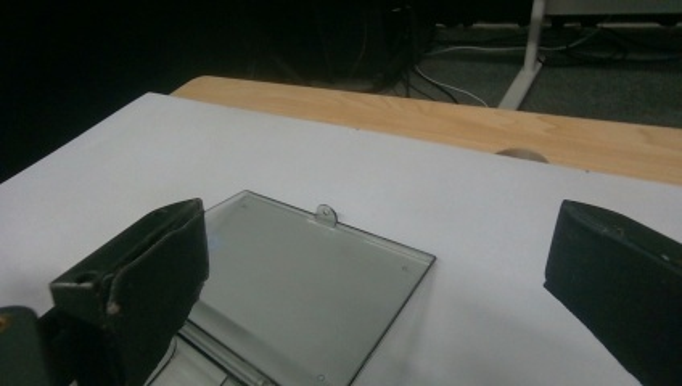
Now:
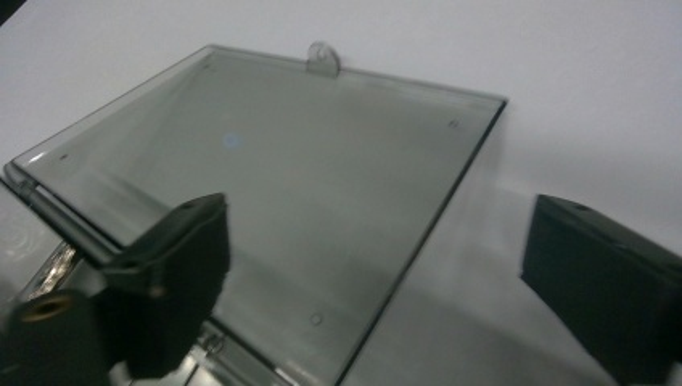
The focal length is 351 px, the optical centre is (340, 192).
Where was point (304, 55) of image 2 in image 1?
[314, 210]
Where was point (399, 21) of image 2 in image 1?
[376, 196]
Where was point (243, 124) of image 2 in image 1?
[267, 251]
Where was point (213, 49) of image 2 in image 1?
[248, 193]
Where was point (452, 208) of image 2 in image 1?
[399, 322]
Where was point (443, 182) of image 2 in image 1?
[395, 305]
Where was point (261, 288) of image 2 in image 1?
[272, 368]
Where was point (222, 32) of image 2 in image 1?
[255, 182]
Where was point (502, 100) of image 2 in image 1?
[433, 256]
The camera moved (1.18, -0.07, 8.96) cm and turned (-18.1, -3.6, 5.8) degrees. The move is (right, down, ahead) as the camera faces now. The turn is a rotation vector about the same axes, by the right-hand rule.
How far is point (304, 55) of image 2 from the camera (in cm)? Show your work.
Match in image 1: (314, 210)
Lens distortion: small
Without the rotation = (314, 210) rotated by (18.1, 3.6, -5.8) degrees = (332, 99)
Shift in y = 99 - 55 = 44 px
Pixels from centre = 99 - 192 = -93 px
Depth = (focal length · move down - pixels from centre · move ahead) / shift = (351 · (-0.07) - (-93) · 8.96) / 44 = (-24.57 - (-833.28)) / 44 = 808.71 / 44 = 18.4 cm
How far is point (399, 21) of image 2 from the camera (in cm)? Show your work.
Match in image 1: (376, 196)
Lens distortion: small
Without the rotation = (376, 196) rotated by (18.1, 3.6, -5.8) degrees = (395, 76)
Shift in y = 76 - 21 = 55 px
Pixels from centre = 76 - 192 = -116 px
Depth = (focal length · move down - pixels from centre · move ahead) / shift = (351 · (-0.07) - (-116) · 8.96) / 55 = (-24.57 - (-1039.36)) / 55 = 1014.79 / 55 = 18.5 cm
